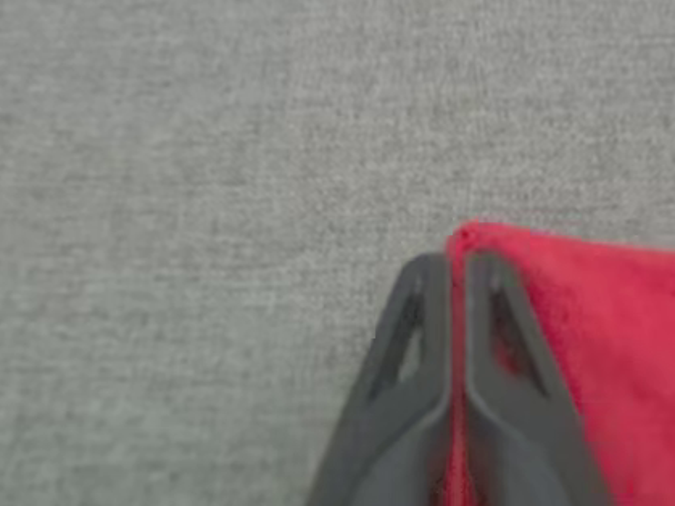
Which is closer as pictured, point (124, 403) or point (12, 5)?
point (124, 403)

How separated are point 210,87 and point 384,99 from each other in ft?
0.10

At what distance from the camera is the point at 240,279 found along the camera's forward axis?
12.1 cm

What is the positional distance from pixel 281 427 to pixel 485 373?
0.119ft

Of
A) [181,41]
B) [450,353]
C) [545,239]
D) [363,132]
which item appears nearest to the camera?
[450,353]

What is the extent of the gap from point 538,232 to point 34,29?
0.354 feet

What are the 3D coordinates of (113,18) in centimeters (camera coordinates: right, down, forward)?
(-4.3, -4.6, 16.0)

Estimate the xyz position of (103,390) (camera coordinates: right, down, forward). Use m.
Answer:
(-0.031, 0.019, 0.116)

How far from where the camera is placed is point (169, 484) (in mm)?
107

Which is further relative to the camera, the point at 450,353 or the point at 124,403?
the point at 124,403

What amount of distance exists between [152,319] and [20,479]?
2.6cm

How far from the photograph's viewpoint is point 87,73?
152 millimetres

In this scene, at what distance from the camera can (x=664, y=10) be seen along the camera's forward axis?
0.446 ft

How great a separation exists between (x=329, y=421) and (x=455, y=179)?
4.3 cm

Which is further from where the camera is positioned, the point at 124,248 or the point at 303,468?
the point at 124,248

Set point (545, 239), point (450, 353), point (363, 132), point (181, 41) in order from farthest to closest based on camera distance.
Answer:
point (181, 41), point (363, 132), point (545, 239), point (450, 353)

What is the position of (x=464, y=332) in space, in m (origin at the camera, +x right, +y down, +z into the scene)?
(0.015, 0.009, 0.090)

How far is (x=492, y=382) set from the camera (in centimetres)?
8.0

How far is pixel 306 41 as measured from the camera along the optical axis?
0.483 ft

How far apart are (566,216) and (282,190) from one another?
0.04 metres

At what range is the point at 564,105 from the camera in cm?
12.8

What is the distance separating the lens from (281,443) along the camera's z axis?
10.6cm

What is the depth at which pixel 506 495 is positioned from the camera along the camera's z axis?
70 millimetres
